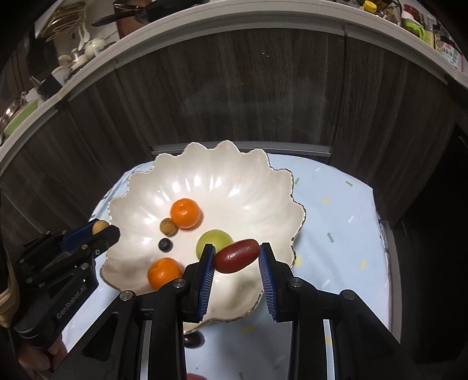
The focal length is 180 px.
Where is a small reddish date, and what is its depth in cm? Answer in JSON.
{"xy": [241, 253], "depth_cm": 11.2}
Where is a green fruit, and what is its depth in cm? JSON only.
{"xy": [218, 238], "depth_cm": 20.4}
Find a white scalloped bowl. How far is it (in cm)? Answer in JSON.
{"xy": [244, 198], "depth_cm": 28.2}
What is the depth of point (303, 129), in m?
0.417
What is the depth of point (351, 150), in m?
0.421
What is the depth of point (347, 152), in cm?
42.9
